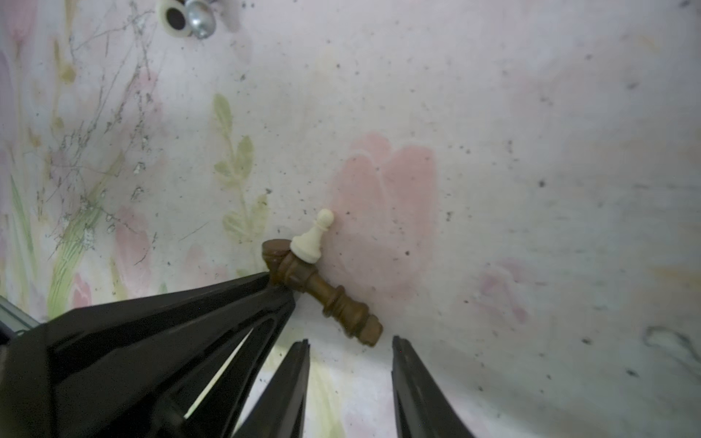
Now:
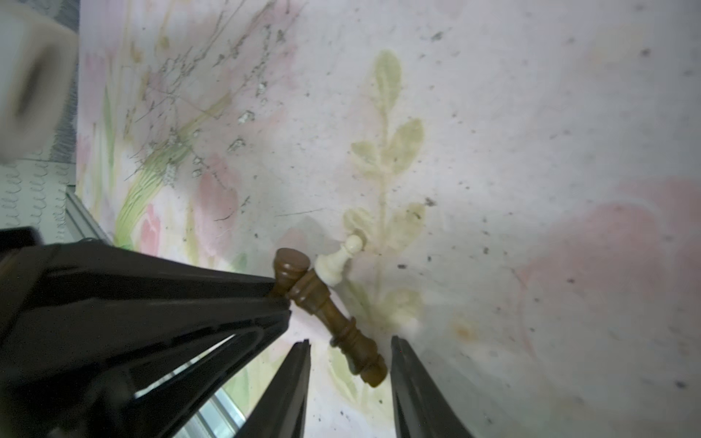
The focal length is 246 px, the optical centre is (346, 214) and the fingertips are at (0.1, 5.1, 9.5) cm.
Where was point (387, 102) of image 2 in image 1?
[227, 129]
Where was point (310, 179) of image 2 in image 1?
[195, 202]
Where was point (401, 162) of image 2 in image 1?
[246, 169]
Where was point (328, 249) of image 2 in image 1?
[220, 252]
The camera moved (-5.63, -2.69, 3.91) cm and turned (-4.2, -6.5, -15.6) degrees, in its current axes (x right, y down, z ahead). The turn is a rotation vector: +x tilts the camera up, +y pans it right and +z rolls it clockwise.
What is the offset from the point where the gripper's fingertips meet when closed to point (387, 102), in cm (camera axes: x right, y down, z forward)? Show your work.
Match in image 1: (227, 129)
Lens distortion: small
Without the rotation = (227, 129) rotated by (4.2, 6.5, 15.6) degrees = (285, 87)
Parallax in x = 285 − 387 = -102 px
Pixels from centre = 285 − 346 = -61 px
Depth = (focal length × move right − pixels from centre × move ahead) ÷ parallax = (246 × (-5.63) − (-61) × 3.91) ÷ (-102) = (-1384.98 − (-238.51)) ÷ (-102) = -1146.47 ÷ (-102) = 11.2 cm
Right of the camera ≈ 1.9 cm
Down from the camera ≈ -4.7 cm
From the fingertips = (right, down, depth) − fingertips = (1.9, -4.7, 11.2) − (0.1, 5.1, 9.5) = (1.8, -9.8, 1.7) cm
Is that point where the fingertips would close? no
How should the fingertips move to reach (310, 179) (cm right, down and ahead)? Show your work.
Match in image 1: (195, 202)
Lens distortion: small
Without the rotation = (195, 202) rotated by (4.2, 6.5, 15.6) degrees = (240, 151)
Parallax in x = 240 − 310 = -70 px
Pixels from centre = 240 − 346 = -106 px
Depth = (focal length × move right − pixels from centre × move ahead) ÷ parallax = (246 × (-5.63) − (-106) × 3.91) ÷ (-70) = (-1384.98 − (-414.46)) ÷ (-70) = -970.52 ÷ (-70) = 13.9 cm
Right of the camera ≈ -2.0 cm
Down from the camera ≈ -1.8 cm
From the fingertips = (right, down, depth) − fingertips = (-2.0, -1.8, 13.9) − (0.1, 5.1, 9.5) = (-2.1, -6.9, 4.4) cm
Is that point where the fingertips would close? no
